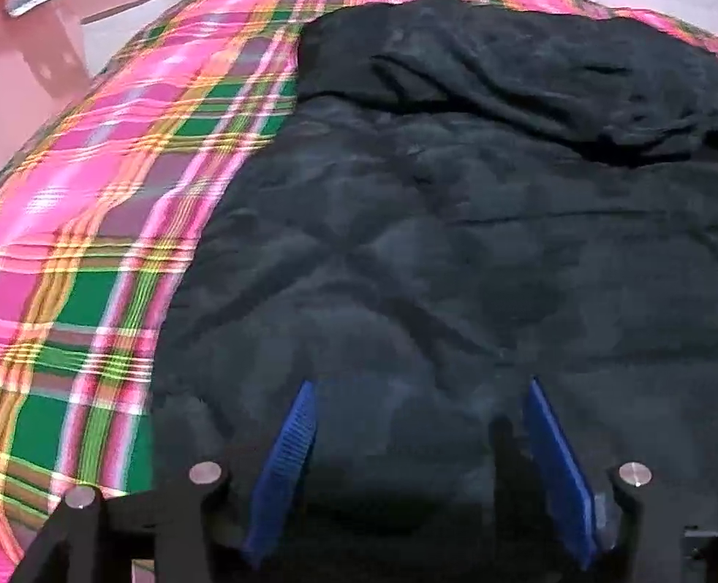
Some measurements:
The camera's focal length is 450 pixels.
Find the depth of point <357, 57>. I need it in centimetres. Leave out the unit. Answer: 31.5
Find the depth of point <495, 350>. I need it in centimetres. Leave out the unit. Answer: 15.9
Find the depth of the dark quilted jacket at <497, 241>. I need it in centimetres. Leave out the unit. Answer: 19.1
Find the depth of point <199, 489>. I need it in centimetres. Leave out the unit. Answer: 7.4
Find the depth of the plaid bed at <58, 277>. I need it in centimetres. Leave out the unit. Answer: 21.9
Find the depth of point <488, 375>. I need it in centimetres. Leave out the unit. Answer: 14.9
